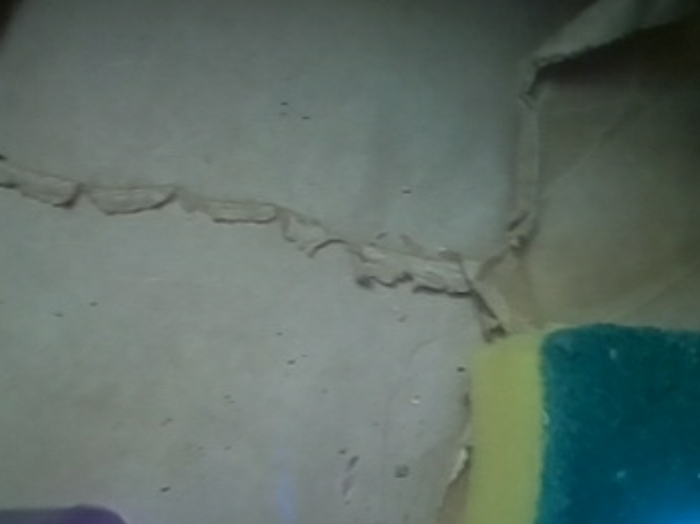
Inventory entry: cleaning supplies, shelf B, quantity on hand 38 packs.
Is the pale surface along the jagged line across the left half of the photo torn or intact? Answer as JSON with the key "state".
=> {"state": "torn"}
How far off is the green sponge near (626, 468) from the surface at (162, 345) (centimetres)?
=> 8.1 centimetres
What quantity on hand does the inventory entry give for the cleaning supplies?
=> 38 packs
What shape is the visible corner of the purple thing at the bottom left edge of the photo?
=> Rounded
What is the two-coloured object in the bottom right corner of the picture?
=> A scouring sponge
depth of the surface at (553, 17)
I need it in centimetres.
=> 13.0 centimetres
